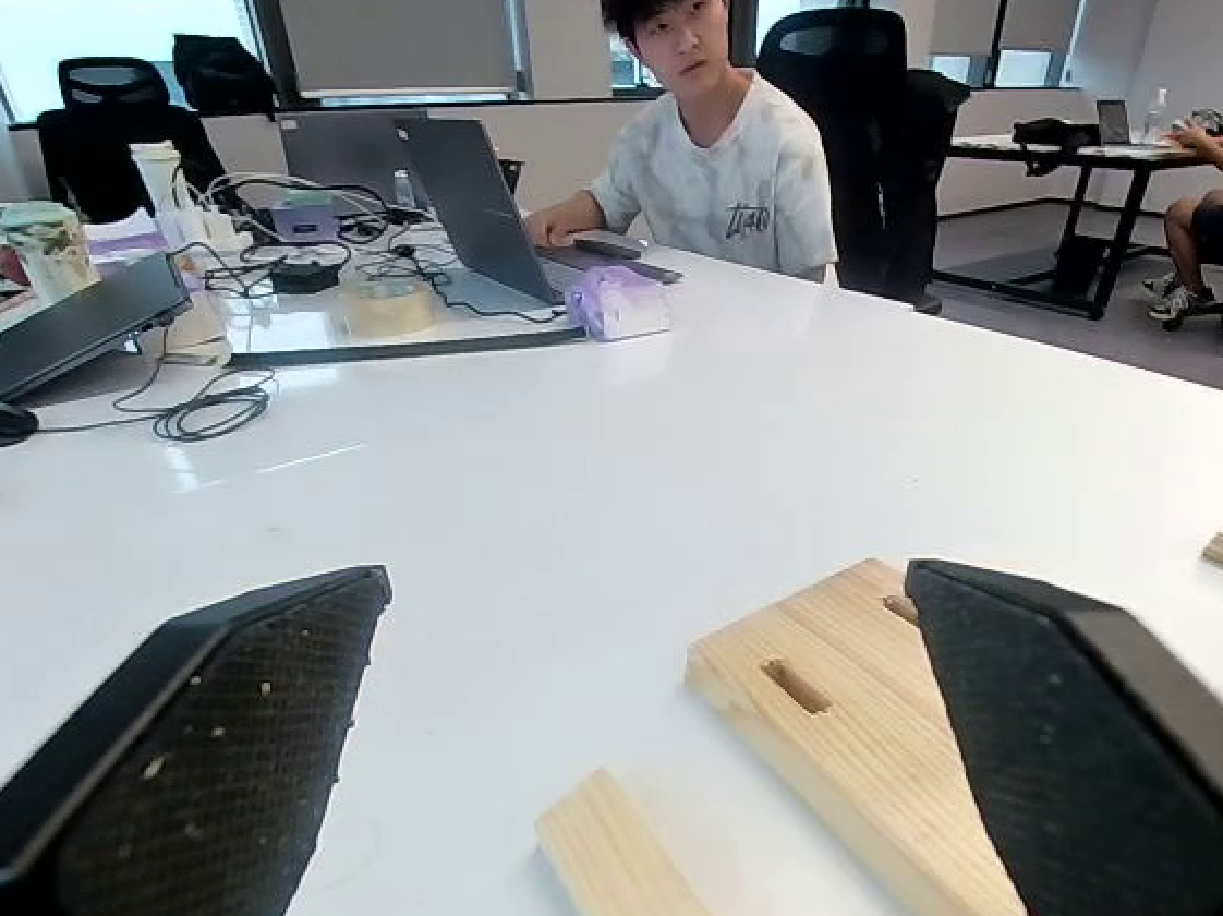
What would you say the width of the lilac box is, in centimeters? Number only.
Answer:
8.4
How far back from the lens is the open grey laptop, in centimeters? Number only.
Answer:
89.4
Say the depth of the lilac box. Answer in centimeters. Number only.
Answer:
77.0
